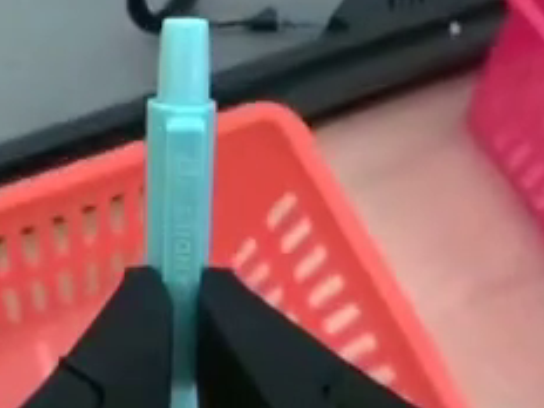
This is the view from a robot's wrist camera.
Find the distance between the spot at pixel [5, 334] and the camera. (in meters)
approximately 0.185 meters
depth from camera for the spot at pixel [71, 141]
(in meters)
approximately 0.196 meters
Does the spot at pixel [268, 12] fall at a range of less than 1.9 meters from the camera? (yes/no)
yes
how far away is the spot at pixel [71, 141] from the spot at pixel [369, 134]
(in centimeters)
approximately 9.4 centimeters
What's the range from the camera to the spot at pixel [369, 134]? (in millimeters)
approximately 243 millimeters
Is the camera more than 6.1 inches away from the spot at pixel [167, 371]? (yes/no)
no
